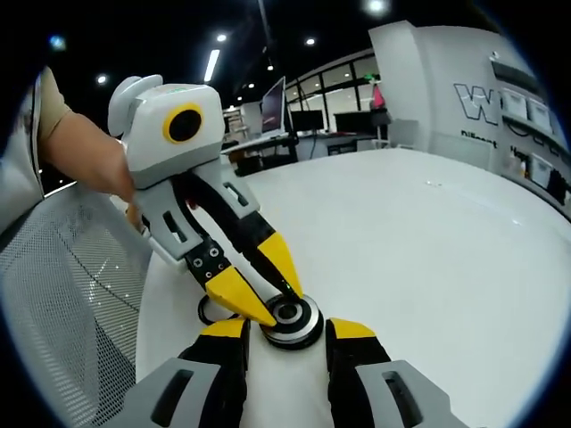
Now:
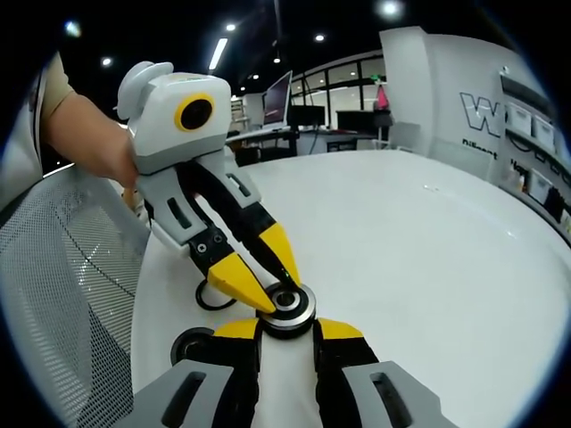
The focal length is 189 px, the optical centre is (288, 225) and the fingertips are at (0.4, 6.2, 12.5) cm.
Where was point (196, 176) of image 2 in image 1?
[193, 187]
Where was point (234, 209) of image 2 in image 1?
[232, 220]
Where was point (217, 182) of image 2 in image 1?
[214, 193]
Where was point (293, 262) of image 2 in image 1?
[295, 272]
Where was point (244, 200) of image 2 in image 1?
[242, 210]
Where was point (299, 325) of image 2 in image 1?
[303, 337]
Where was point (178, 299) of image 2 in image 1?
[182, 313]
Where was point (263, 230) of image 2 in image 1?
[262, 241]
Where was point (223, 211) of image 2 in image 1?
[222, 223]
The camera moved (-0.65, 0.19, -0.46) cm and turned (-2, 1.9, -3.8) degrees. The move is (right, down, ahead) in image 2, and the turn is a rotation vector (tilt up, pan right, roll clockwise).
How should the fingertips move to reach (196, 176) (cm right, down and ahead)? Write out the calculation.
In image 1: (193, 187)
Lens distortion: too large to triangulate
Depth by eye: about 13.9 cm
Right of the camera: about -7.5 cm
Down from the camera: about -4.1 cm
From the fingertips = (right, down, depth) - fingertips = (-7.5, -4.1, 13.9) - (0.4, 6.2, 12.5) = (-7.9, -10.3, 1.4) cm
Would the fingertips close on that exact spot? no
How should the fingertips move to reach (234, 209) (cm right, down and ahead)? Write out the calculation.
In image 1: (232, 220)
Lens distortion: small
Corrected for the turn = (232, 220) rotated by (2, -1.9, 3.8) degrees = (226, 209)
Disparity in x = 226 - 234 = -8 px, too small to triangulate
Depth by eye: about 13.3 cm
Right of the camera = (x - centre x) * depth / focal length = (234 - 288) * 13.3 / 189 = -3.8 cm
Down from the camera = (y - centre y) * depth / focal length = (209 - 225) * 13.3 / 189 = -1.1 cm
From the fingertips = (right, down, depth) - fingertips = (-3.8, -1.1, 13.3) - (0.4, 6.2, 12.5) = (-4.2, -7.3, 0.8) cm
Would the fingertips close on that exact spot? no
